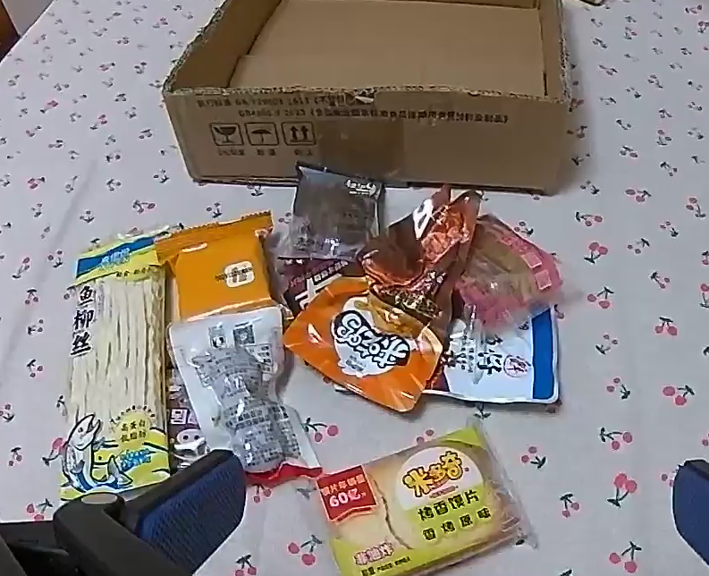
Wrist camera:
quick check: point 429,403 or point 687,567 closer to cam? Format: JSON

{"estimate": "point 687,567"}

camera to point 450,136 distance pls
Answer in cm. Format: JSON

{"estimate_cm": 39.5}

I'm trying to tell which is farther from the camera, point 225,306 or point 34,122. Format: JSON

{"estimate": "point 34,122"}

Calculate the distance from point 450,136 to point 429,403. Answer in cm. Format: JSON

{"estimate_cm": 16.2}

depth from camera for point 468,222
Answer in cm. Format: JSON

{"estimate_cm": 36.6}

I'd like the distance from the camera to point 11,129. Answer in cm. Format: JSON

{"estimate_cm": 53.2}

